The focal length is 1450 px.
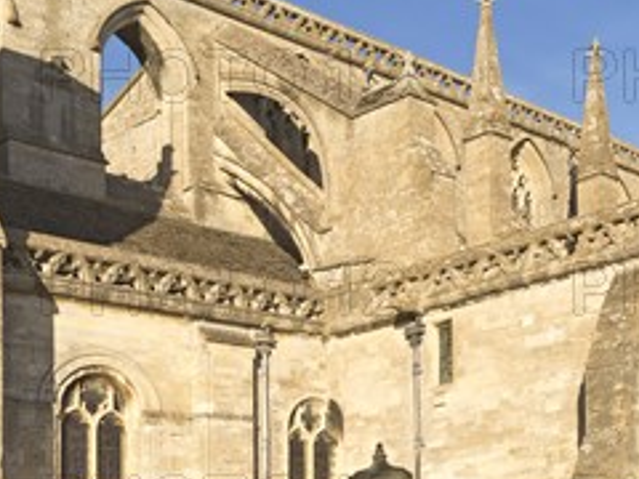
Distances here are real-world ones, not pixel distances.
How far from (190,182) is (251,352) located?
6170 millimetres

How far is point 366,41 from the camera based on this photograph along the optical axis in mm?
36639

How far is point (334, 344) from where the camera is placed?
27465 mm

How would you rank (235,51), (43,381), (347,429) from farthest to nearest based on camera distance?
(235,51) > (347,429) > (43,381)

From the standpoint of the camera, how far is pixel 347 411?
1072 inches

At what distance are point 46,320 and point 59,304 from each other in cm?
41

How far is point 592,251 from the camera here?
2285 centimetres

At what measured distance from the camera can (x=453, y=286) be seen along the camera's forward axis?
25410 millimetres

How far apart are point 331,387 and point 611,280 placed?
685 cm

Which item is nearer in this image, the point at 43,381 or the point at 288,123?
the point at 43,381

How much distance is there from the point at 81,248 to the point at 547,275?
758 cm

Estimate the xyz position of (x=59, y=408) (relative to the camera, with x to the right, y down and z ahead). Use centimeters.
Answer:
(-410, 266, 2283)

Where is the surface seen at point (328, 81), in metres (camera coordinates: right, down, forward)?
(0.21, -3.58, 32.57)

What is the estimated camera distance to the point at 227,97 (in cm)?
3227

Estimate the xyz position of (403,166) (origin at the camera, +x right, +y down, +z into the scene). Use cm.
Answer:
(164, -143, 2821)

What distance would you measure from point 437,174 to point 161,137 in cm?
679

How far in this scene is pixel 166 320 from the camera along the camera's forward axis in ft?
80.7

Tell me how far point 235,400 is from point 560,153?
16215mm

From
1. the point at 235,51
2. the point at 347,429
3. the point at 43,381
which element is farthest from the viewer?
the point at 235,51

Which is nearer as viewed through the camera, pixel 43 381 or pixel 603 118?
pixel 43 381

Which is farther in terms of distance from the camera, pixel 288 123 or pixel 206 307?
pixel 288 123

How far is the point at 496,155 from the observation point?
91.3 feet

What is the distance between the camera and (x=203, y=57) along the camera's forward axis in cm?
3184
